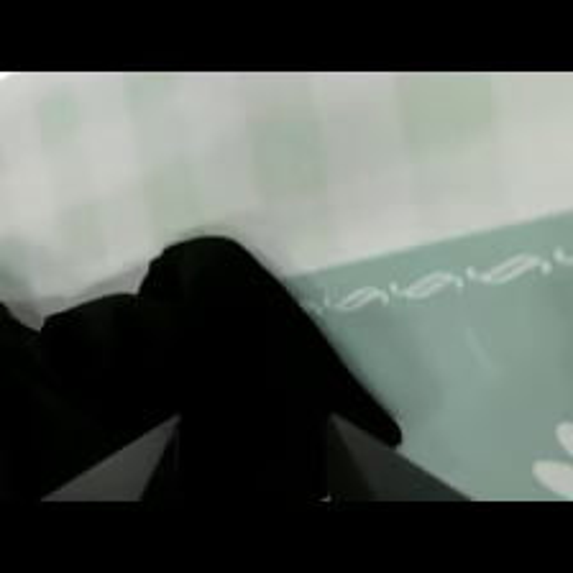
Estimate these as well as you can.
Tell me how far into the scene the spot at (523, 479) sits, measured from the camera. 259mm
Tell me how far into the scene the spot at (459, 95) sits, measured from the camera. 253mm
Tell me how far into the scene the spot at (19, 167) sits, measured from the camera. 401mm
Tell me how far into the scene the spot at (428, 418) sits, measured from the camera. 278mm
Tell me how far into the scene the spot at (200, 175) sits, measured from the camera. 327mm
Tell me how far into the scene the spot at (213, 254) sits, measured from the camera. 318mm
